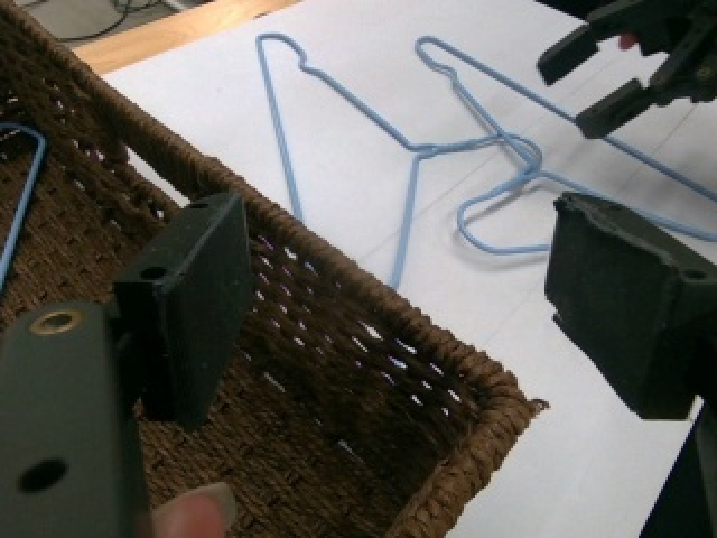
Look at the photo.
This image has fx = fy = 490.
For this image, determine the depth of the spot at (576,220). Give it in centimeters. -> Looks like 10.2 cm.
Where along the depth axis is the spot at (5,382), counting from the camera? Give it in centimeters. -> 6.2 cm or so.
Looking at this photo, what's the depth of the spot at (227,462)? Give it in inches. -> I'd estimate 8.9 in.
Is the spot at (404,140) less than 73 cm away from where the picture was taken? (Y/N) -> Y
